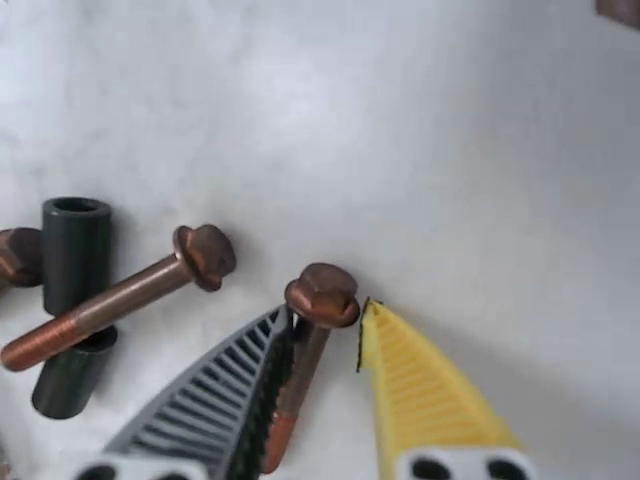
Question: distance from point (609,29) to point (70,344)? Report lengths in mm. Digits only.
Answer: 177

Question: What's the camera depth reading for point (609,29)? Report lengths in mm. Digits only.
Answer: 109

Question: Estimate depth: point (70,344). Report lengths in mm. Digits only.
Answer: 146

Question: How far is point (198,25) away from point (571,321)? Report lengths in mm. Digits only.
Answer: 135

